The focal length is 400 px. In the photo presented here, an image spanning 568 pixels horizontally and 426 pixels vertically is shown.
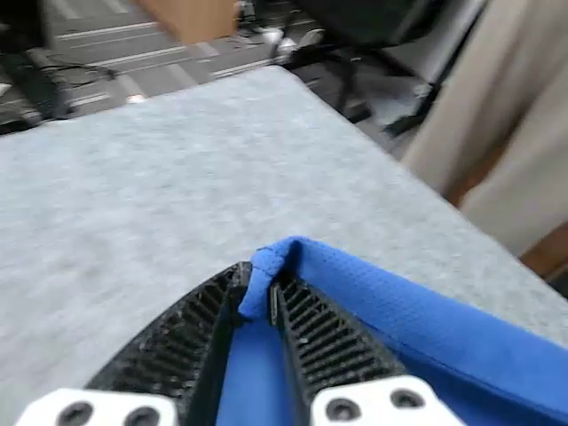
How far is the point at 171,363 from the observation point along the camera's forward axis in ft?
0.285

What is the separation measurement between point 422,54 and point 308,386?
2.136 m

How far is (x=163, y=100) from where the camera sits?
49.9 centimetres

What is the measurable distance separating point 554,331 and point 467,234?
0.114 metres

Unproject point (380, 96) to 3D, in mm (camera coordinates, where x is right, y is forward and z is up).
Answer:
(508, 1929, 535)

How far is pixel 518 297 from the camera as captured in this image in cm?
37.6

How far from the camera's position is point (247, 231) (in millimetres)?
386

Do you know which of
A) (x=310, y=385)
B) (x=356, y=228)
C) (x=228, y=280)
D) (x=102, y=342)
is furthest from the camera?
(x=356, y=228)

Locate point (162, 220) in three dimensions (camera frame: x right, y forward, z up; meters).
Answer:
(-0.104, 0.379, -0.011)

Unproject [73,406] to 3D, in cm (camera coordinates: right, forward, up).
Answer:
(-3.5, 7.1, -3.5)

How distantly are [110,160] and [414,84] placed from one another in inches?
75.84

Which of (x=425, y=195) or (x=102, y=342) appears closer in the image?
(x=102, y=342)

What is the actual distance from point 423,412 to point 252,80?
1.759 ft

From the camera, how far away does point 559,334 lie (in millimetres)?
355

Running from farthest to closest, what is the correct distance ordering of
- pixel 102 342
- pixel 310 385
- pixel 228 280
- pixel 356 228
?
pixel 356 228
pixel 102 342
pixel 228 280
pixel 310 385

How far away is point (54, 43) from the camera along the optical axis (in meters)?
1.742

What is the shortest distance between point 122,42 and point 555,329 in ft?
6.376

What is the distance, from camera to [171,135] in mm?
460

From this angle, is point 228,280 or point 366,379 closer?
point 366,379

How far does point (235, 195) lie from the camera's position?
0.414 metres

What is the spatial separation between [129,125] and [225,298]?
39.9 centimetres

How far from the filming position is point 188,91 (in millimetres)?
520

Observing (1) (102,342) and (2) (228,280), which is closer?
(2) (228,280)
